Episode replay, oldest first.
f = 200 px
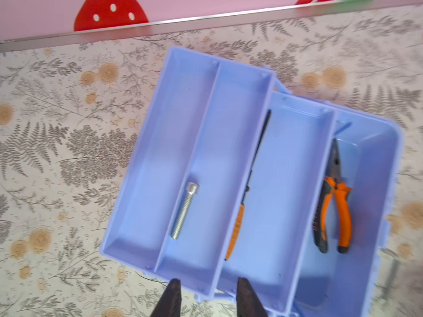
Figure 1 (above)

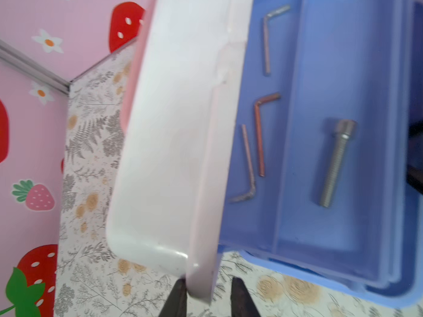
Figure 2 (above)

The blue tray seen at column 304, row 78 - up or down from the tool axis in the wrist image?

Up in the wrist-cam view.

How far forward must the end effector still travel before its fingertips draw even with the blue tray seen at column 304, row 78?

About 5.8 in.

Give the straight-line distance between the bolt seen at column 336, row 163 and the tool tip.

roughly 5.4 in

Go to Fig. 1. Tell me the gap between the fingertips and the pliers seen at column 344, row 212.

Something like 11.1 in.

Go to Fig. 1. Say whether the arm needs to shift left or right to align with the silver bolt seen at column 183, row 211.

left

